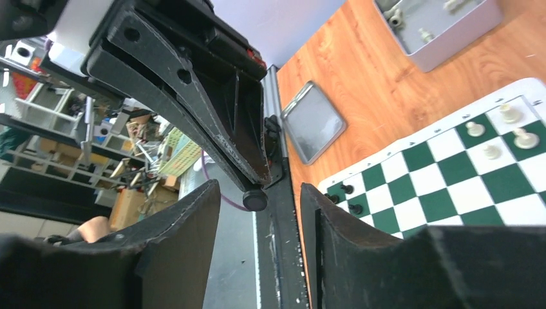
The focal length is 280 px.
Question: Right or left: which way to slide the gripper toward the black pawn seen at (348, 189)?
Answer: Right.

Question: Going 26 centimetres along the direction the fingers point: short of the board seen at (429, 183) still? Yes or no?
Answer: No.

Question: If the hand keeps moving straight where it points, how far until the fingertips are level with the black pawn seen at (348, 189)?
Answer: ~16.4 centimetres.

Question: Tell me the sideways distance I'd have to cover to line up with the board.
Answer: Right 21.7 centimetres.

